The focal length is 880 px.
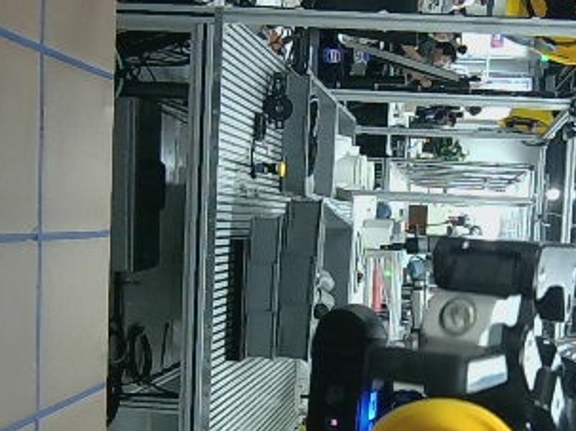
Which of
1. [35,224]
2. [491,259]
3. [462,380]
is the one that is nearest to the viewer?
[462,380]

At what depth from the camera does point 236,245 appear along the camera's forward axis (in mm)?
2241

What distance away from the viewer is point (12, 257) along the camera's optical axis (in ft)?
3.719

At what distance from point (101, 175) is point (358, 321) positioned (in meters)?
1.112

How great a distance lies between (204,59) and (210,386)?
751mm

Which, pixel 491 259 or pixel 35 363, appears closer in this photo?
pixel 491 259

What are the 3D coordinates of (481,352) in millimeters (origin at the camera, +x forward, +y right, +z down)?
(196, 44, 31)

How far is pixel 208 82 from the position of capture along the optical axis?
2.067 m

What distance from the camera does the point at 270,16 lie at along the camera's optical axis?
82.07 inches

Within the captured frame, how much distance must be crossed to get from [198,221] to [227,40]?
1.390ft

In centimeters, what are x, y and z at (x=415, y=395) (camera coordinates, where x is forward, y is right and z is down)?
(31.0, 4.5, 6.5)

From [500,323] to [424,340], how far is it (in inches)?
0.73

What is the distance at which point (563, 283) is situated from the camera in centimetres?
24.1

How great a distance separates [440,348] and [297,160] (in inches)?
99.71

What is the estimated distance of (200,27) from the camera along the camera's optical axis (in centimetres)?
207.1

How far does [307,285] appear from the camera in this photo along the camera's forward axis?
227.9 cm

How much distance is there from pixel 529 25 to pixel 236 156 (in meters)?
0.783

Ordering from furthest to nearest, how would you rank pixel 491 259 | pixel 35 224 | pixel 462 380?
1. pixel 35 224
2. pixel 491 259
3. pixel 462 380

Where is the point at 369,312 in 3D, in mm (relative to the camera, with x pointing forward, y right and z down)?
(358, 33, 40)

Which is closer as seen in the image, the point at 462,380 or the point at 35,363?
the point at 462,380

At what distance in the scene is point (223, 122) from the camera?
2.110m

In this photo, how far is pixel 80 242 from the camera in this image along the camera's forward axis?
4.351ft
